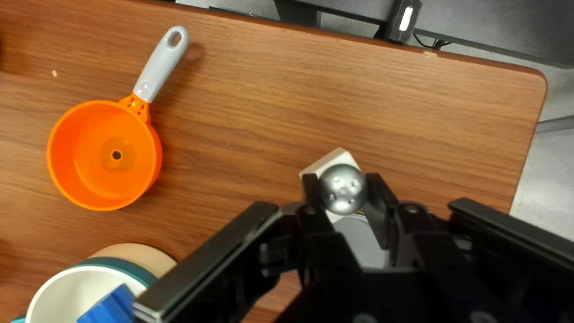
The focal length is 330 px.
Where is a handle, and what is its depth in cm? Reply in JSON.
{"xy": [168, 53], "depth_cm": 25.1}
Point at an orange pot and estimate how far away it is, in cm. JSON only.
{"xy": [104, 145], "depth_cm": 29.1}
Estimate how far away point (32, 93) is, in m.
0.30
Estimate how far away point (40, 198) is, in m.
0.31
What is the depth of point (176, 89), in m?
0.28
